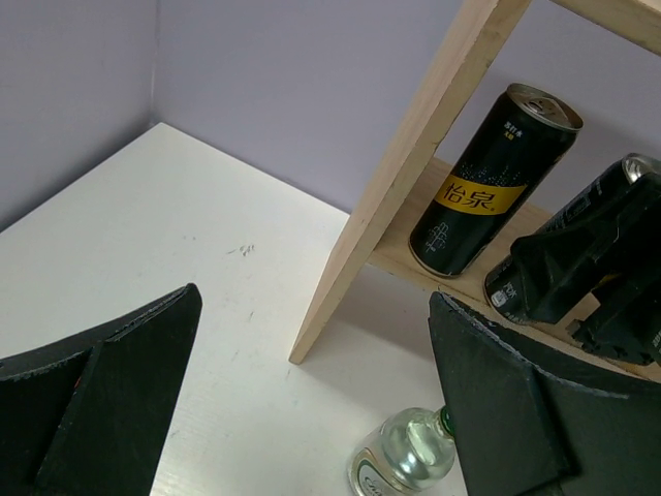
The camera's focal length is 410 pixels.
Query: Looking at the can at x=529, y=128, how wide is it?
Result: roughly 5.1 centimeters
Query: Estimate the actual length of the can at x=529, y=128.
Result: roughly 15.0 centimeters
